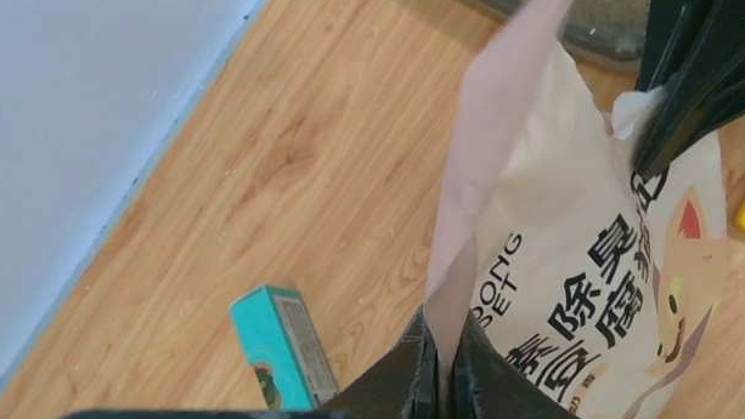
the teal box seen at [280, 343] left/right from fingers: left: 133 millimeters
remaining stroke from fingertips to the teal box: 124 millimeters
